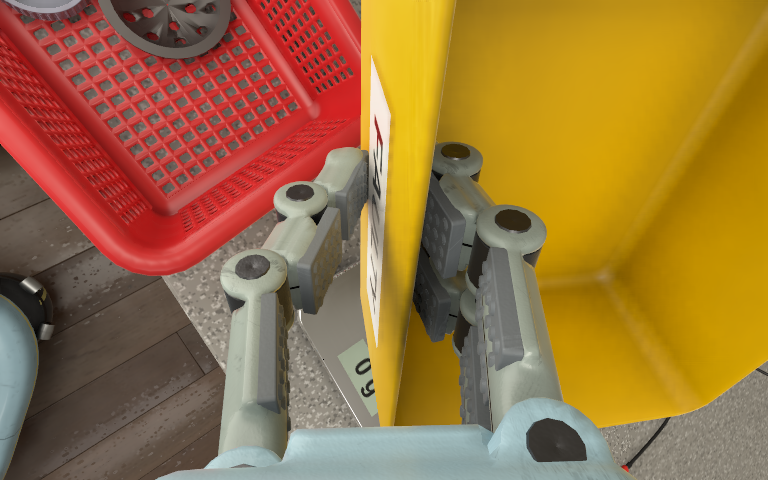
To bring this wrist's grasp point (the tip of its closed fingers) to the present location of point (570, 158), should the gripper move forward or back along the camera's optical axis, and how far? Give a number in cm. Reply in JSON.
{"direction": "forward", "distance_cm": 4.4}

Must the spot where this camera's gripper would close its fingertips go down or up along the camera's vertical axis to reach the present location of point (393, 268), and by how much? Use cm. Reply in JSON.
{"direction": "down", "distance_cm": 2.6}

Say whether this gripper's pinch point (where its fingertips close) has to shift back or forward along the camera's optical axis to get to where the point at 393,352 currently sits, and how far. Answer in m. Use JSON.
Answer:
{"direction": "back", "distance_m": 0.019}

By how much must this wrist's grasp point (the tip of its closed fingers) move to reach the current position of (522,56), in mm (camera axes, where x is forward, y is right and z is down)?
(7, 51, -45)

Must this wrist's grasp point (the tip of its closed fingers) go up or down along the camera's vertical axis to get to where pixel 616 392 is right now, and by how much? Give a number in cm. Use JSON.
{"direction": "down", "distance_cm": 9.1}

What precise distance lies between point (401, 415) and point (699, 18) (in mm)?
191

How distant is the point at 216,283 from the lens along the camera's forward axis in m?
0.315

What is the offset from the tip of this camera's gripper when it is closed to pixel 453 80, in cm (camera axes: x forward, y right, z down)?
(0.9, 2.8, -3.7)

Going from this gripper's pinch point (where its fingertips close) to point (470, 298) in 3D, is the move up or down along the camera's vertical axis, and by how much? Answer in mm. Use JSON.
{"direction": "down", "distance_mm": 34}

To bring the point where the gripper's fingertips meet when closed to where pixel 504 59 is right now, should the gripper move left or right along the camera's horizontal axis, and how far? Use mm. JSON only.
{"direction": "right", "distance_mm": 45}

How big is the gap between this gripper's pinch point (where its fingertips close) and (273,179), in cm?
12.8

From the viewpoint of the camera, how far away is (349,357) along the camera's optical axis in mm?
340

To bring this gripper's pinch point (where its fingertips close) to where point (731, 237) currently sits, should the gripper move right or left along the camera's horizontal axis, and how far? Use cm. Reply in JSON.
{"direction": "right", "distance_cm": 14.5}

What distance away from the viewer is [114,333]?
42.57 inches

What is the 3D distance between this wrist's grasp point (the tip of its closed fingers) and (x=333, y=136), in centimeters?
13.7

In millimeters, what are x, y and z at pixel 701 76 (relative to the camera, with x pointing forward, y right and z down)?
(169, 122, -63)

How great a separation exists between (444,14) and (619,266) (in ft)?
0.761

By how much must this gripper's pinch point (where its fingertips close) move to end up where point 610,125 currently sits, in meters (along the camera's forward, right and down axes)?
(0.035, 0.096, -0.028)

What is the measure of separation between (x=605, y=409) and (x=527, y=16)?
0.172 meters

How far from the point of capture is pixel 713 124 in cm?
18.2
